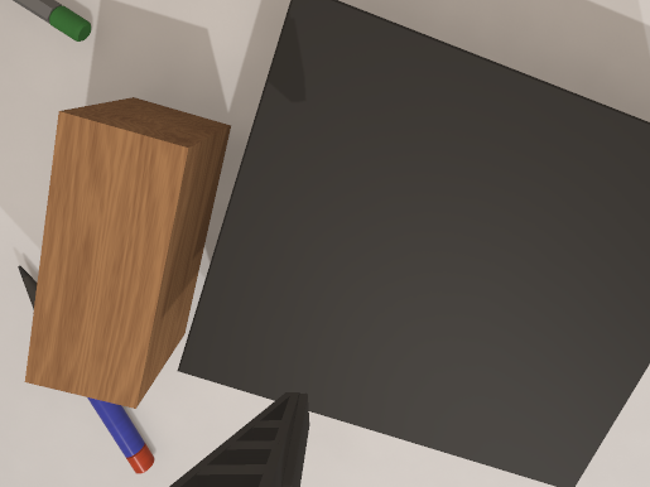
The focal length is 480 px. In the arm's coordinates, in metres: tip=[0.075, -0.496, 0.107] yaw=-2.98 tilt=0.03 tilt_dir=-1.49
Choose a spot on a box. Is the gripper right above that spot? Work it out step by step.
Box: pixel (453, 245)
Where the gripper would land: (460, 256)
Offset right in the image ≈ -0.002 m
Offset up in the image ≈ 0.004 m
Image right, in the arm's axes = (cos(yaw), sin(yaw)) = (cos(-2.98), sin(-2.98)) = (-0.987, -0.161)
Image up, in the arm's axes = (-sin(yaw), cos(yaw)) = (0.161, -0.987)
Move = offset right × image right + offset up × image up = -0.002 × (-0.987, -0.161) + 0.004 × (0.161, -0.987) = (0.003, -0.004) m
Target = tip + move = (0.075, -0.496) + (0.003, -0.004) = (0.078, -0.500) m
Length of the move = √(0.003² + (-0.004)²) = 0.005 m
Lined up (within 0.02 m)? 0.005 < 0.02, so yes
